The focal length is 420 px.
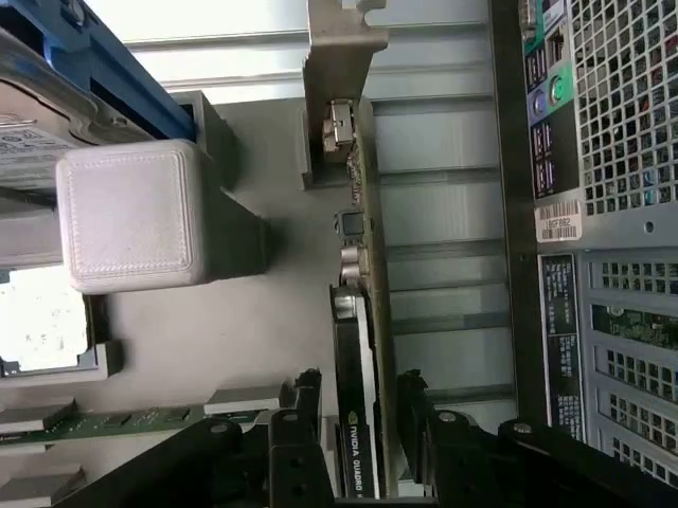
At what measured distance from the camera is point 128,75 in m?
0.123

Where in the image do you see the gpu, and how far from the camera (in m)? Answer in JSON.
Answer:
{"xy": [359, 319], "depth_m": 0.141}

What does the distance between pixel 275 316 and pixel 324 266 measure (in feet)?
0.122

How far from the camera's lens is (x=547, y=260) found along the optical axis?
0.681ft

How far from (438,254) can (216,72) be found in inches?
6.15

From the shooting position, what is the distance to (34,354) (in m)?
0.199

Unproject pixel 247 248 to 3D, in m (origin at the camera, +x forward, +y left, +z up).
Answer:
(0.163, 0.035, 0.004)

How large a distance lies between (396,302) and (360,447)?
10.0 cm

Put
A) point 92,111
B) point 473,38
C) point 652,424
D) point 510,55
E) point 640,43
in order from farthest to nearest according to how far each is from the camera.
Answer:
point 473,38 > point 510,55 > point 652,424 > point 640,43 > point 92,111

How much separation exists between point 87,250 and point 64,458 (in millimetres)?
193

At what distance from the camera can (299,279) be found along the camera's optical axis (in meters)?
0.222

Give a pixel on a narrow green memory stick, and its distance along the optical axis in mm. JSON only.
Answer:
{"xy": [95, 423], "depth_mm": 201}

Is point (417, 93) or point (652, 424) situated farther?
point (417, 93)

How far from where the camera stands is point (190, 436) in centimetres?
9.5

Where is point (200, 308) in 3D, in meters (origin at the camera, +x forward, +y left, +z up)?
(0.220, 0.072, -0.026)

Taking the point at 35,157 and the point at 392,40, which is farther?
the point at 392,40

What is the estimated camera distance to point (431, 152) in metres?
0.228

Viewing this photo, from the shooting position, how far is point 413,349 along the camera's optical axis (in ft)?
0.749

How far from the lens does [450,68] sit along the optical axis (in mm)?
227
